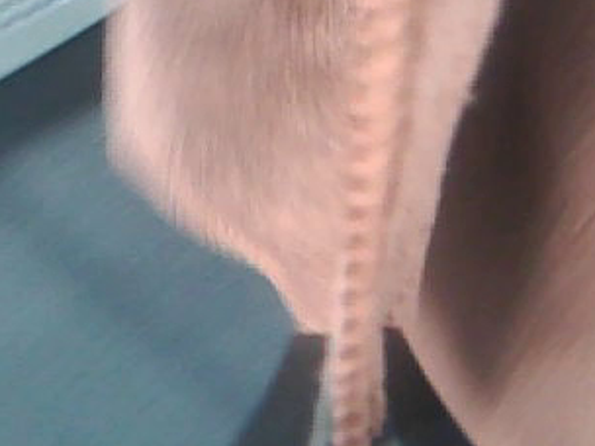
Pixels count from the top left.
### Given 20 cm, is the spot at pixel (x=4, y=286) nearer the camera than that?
no

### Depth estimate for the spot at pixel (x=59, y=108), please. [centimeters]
44.9 cm

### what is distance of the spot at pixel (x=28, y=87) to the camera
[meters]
0.456 m

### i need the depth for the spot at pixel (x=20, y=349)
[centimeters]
38.2 cm

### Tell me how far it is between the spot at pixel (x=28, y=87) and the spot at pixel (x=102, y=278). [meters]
0.112 m

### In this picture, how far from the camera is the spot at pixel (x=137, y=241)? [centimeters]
40.9 cm

